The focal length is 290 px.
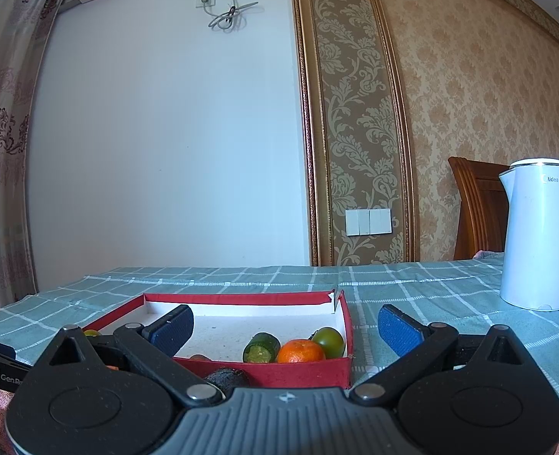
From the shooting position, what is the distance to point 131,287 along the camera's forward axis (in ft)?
1.990

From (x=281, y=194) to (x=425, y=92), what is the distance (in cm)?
77.8

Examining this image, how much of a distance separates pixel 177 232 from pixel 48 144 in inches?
29.84

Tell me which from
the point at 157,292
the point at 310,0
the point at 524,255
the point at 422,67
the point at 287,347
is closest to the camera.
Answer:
the point at 287,347

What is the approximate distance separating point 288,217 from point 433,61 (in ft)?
3.293

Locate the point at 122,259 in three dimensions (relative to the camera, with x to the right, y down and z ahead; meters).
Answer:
(-0.605, 0.117, 0.979)

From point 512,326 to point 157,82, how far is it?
1.268 meters

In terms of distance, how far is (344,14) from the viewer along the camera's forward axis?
93.1 centimetres

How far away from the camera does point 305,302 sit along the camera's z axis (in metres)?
0.405

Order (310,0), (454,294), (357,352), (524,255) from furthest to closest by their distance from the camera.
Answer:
(310,0)
(454,294)
(524,255)
(357,352)

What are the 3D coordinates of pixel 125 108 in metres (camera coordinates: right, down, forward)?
(-0.616, -0.477, 0.956)

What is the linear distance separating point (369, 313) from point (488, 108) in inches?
53.19

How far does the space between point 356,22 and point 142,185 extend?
1076 mm

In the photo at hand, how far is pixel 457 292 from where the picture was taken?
1.405 ft

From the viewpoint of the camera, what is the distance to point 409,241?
98.8 centimetres

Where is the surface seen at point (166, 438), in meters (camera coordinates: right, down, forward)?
(-0.021, 0.039, 0.040)

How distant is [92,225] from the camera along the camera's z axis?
0.961m

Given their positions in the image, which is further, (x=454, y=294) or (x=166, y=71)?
(x=166, y=71)

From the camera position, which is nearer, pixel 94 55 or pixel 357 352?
pixel 357 352

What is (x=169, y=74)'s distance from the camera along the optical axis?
96.7cm

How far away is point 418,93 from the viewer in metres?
1.024

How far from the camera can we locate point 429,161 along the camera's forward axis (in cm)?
103.9
